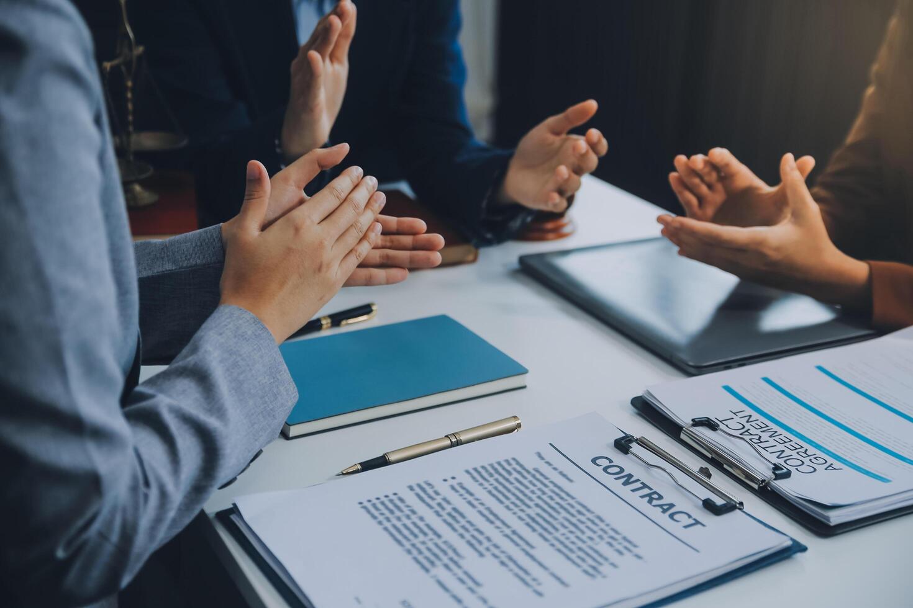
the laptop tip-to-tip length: 12.5 inches
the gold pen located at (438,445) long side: 5.3 inches
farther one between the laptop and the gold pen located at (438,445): the laptop
